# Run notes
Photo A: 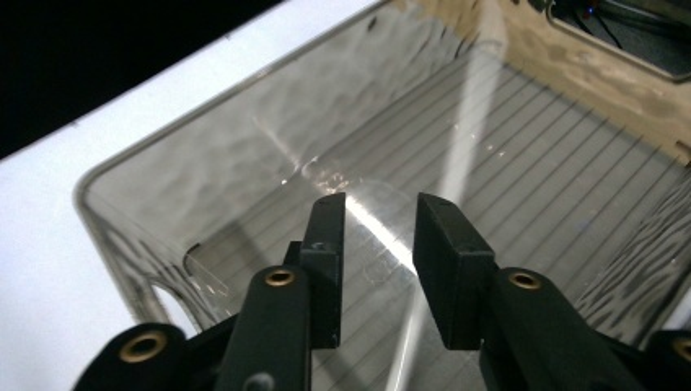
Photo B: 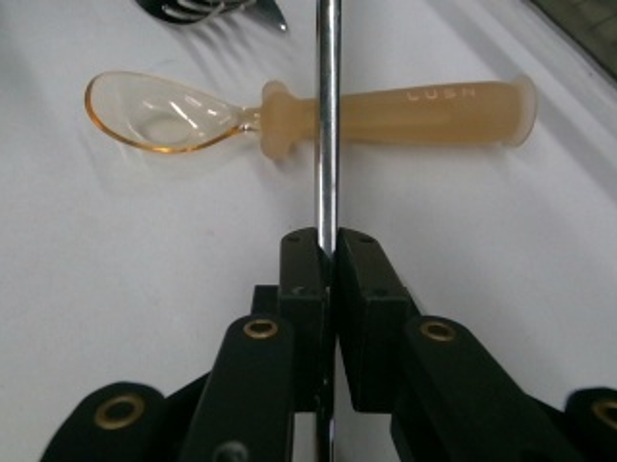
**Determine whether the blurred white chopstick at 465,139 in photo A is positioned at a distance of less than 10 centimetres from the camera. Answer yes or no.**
no

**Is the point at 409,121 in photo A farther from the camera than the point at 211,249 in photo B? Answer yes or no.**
yes

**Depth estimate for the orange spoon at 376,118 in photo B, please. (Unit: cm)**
around 12.5 centimetres

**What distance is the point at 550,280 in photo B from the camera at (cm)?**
around 12.2 centimetres

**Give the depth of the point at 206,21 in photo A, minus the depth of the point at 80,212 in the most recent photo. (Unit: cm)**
17.7 centimetres

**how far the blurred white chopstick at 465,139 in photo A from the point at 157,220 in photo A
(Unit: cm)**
around 17.2 centimetres

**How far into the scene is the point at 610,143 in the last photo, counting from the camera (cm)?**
around 13.9 centimetres

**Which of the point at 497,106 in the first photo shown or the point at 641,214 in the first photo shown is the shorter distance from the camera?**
the point at 641,214 in the first photo shown

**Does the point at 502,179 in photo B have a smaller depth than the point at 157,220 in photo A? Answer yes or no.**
yes

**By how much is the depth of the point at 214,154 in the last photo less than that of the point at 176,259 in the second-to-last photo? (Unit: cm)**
4.7 centimetres

